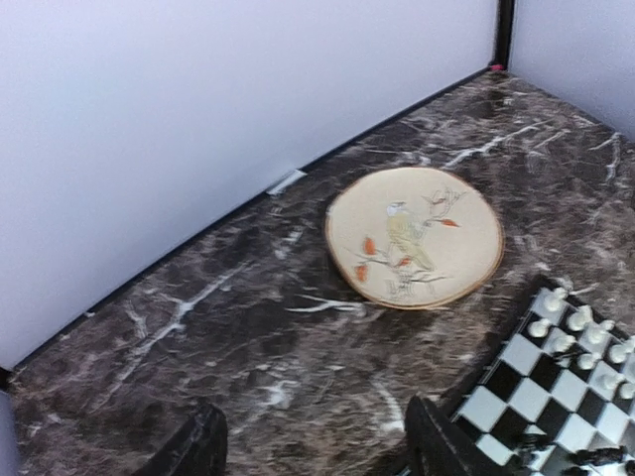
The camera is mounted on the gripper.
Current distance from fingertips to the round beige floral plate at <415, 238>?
311 millimeters
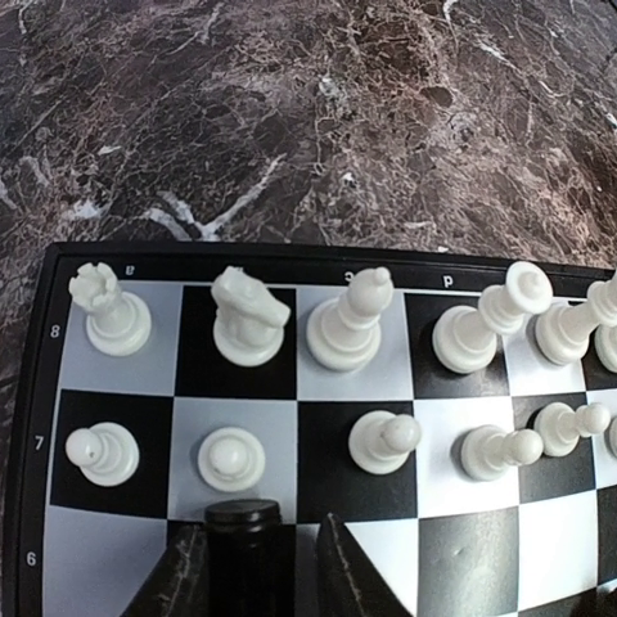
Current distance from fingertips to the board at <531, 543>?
76 millimeters
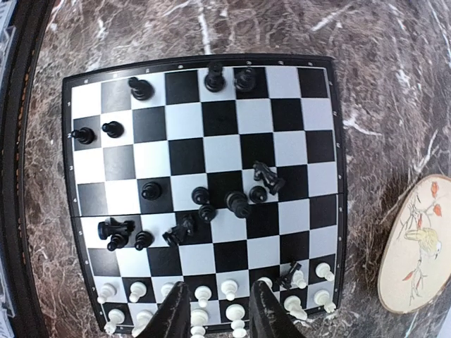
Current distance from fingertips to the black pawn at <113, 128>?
164 millimeters
